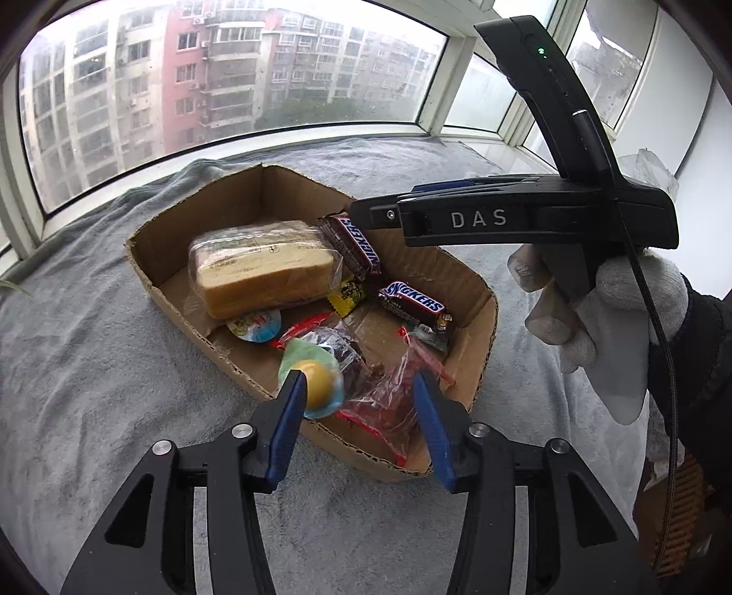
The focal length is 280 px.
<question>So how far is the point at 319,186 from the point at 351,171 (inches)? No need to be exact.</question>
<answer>7</answer>
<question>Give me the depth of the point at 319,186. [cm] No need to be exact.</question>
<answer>25</answer>
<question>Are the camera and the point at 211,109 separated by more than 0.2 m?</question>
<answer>Yes.</answer>
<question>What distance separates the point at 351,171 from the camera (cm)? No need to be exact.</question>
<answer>40</answer>
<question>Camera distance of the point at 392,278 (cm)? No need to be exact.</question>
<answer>26</answer>
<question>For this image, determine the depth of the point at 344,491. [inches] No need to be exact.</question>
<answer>6</answer>
